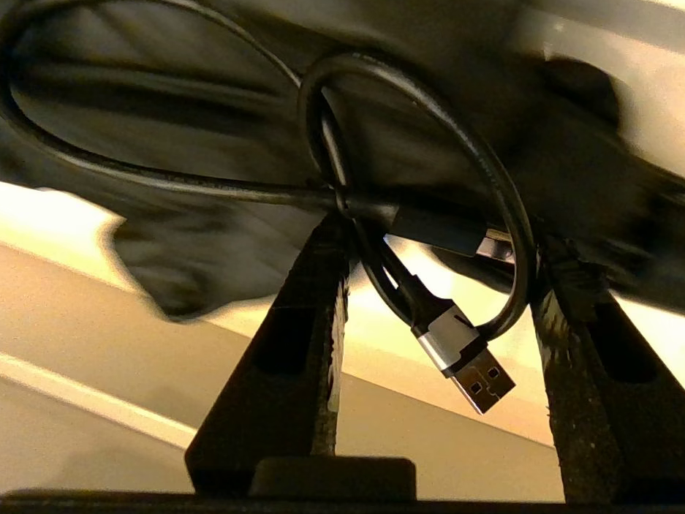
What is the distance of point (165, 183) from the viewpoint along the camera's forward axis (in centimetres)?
16.3

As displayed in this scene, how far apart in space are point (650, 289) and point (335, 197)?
115 millimetres

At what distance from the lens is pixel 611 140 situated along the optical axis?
0.14 meters

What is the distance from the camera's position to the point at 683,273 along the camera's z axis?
0.15m

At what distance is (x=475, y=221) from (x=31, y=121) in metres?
0.17

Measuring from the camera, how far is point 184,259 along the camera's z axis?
0.712 feet

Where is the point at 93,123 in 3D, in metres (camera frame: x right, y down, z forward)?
(-0.093, -0.050, 0.187)

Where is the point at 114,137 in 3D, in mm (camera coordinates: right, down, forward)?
(-85, -45, 187)

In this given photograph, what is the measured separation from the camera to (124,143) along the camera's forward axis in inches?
7.33

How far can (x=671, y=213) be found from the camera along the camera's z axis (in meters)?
0.14

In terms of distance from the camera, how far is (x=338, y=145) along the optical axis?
143 millimetres

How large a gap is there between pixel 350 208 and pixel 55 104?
0.412ft

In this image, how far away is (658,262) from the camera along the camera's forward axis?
14.7 cm

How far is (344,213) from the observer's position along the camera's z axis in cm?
14.7

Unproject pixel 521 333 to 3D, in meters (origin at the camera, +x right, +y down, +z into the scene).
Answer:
(0.086, 0.037, 0.218)

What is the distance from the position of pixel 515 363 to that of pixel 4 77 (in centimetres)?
23.9
